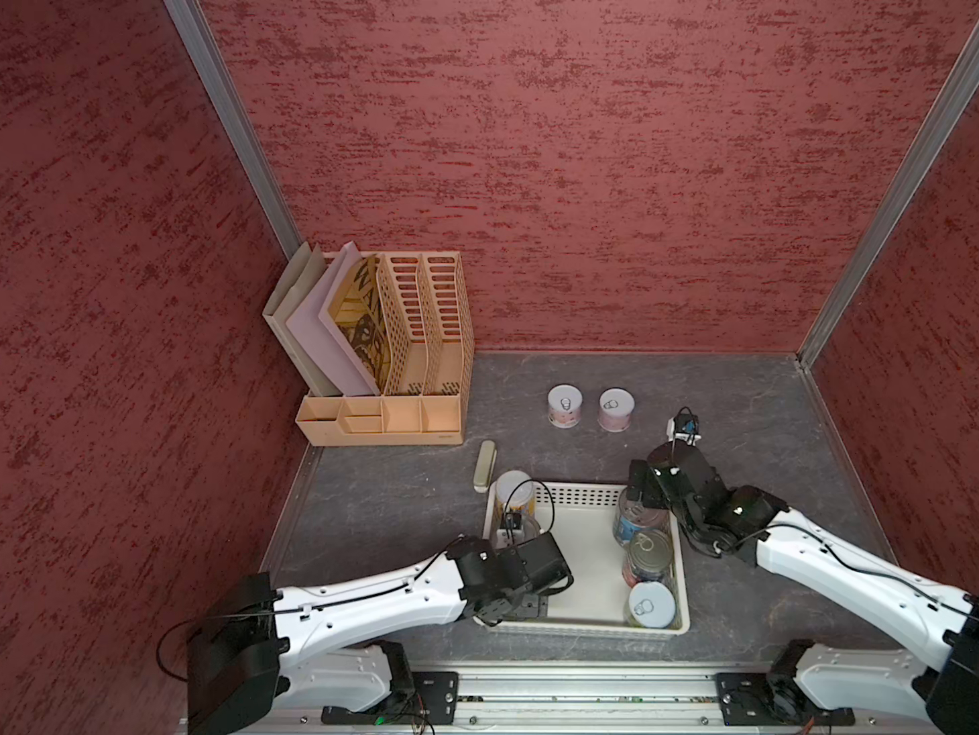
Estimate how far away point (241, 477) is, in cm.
87.4
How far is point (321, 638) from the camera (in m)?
0.436
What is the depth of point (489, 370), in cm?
120.0
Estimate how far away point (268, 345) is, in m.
0.947
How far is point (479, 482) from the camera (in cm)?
96.8
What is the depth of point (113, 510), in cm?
61.6
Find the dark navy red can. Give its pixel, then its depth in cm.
(650, 557), 80.1 cm
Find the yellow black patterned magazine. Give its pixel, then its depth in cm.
(359, 308), 101.5 cm
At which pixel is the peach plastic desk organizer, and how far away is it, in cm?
(381, 346), 108.0 cm
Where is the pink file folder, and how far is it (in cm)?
(311, 318), 90.3 cm
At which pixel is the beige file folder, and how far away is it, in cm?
(314, 380), 99.1 cm
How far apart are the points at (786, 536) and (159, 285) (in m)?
0.887
